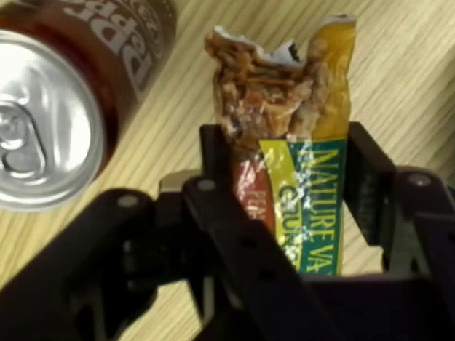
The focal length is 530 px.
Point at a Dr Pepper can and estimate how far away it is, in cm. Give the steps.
Pixel: (36, 78)
Endpoints: (12, 1), (96, 175)
Apparent size = √((96 - 12)² + (175 - 1)²) = 193 px
Actual size ≈ 5.4 cm
Distance = focal length · actual size / apparent size = 530 · 5.4 / 193 = 14.8 cm
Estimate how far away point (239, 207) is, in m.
0.11
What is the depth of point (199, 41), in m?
0.23
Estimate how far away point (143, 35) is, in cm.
18.0
